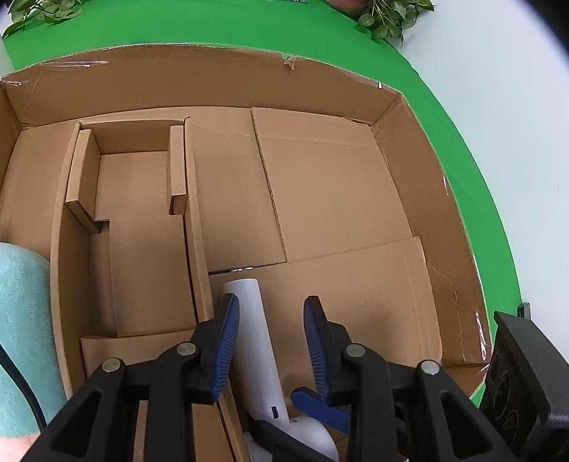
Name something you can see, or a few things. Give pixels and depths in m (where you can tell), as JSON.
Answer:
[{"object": "big open cardboard box", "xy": [203, 70], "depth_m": 0.184}, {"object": "green cloth", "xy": [186, 12]}, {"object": "cardboard insert", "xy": [132, 213], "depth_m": 0.136}]

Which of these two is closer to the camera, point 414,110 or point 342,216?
point 342,216

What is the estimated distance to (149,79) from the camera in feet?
0.559

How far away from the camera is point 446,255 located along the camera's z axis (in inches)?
9.41

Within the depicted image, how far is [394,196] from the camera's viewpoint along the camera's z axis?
0.929ft

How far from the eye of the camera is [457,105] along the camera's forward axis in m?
0.540

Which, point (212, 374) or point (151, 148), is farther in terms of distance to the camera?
point (151, 148)

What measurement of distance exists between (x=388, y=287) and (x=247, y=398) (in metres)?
0.172

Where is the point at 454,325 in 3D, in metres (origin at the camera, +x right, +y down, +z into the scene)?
(0.197, 0.107, 0.225)

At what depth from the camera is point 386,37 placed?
61.8 cm

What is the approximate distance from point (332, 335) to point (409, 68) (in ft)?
2.782

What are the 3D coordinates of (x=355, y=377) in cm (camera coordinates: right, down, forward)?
(2.3, 4.6, 6.8)

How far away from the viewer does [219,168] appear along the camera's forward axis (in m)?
0.210

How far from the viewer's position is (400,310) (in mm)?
229

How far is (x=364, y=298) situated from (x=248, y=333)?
4.91 inches

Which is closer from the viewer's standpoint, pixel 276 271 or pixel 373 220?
pixel 276 271

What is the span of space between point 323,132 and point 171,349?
0.265 m

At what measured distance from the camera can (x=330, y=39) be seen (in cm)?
44.6
